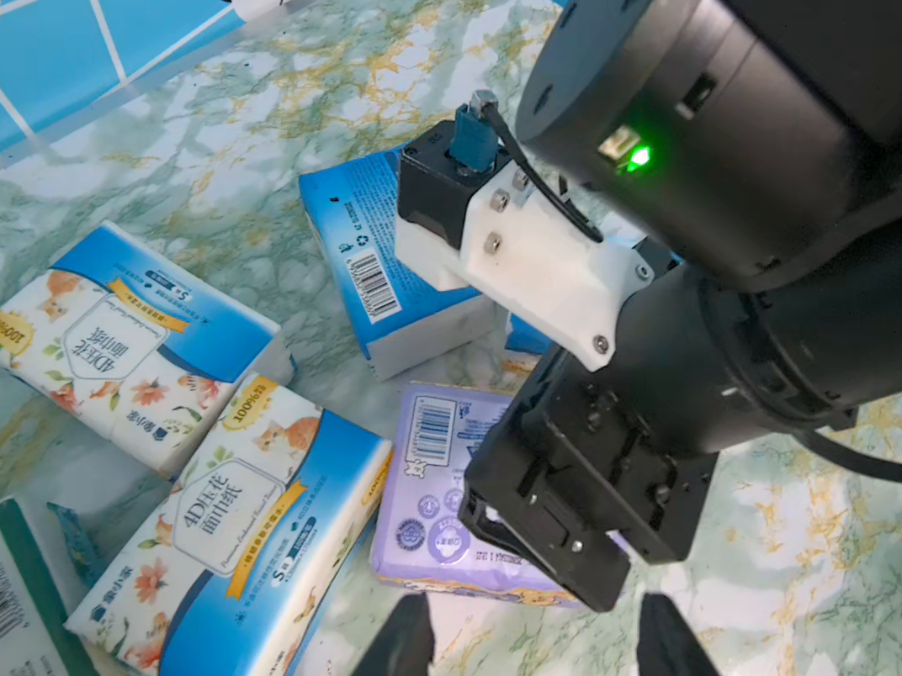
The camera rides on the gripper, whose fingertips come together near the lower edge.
* **the blue-and-white pack at pixel x=408, y=320 horizontal side vs hand:** Left.
* **the blue-and-white pack at pixel x=408, y=320 forward separation from the gripper tips along the gripper's pointing direction:** 24.8 cm.
